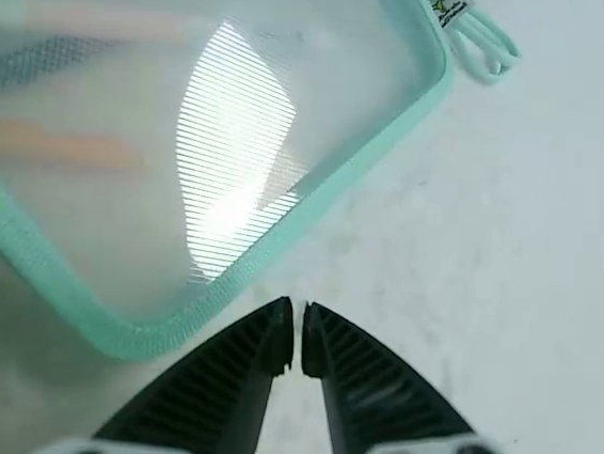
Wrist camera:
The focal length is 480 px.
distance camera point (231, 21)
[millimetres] around 216 millimetres
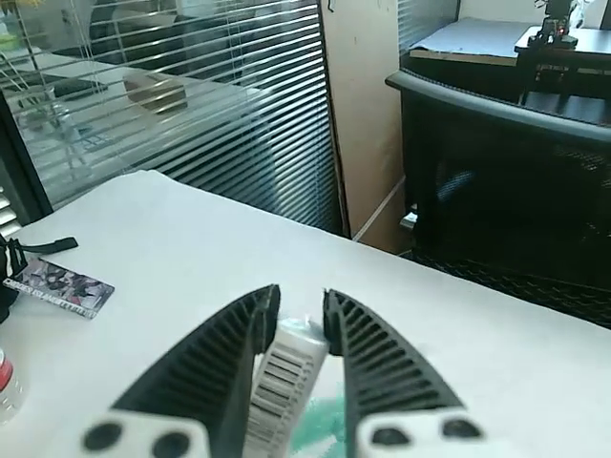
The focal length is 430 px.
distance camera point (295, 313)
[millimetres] around 468 millimetres
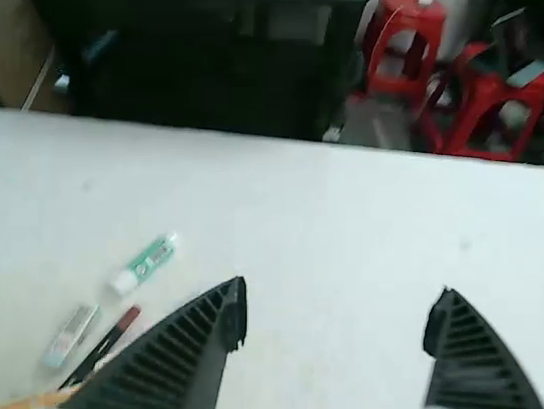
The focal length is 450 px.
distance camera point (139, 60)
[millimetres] around 630 millimetres
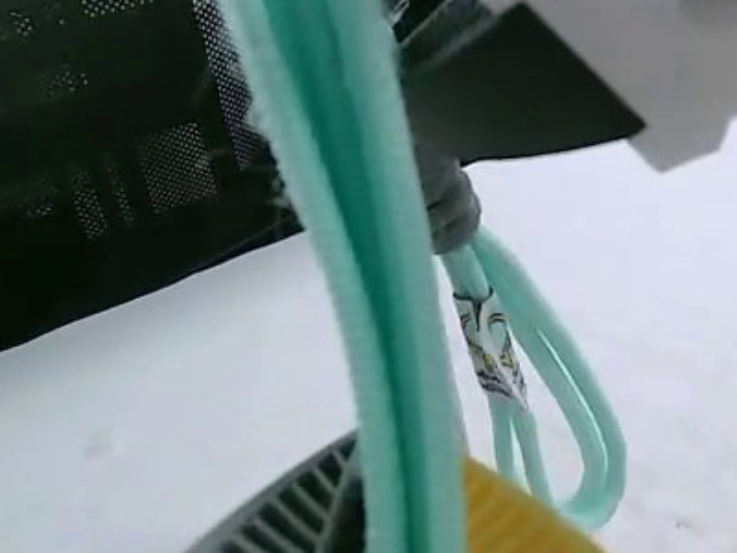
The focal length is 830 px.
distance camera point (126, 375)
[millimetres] around 441 millimetres
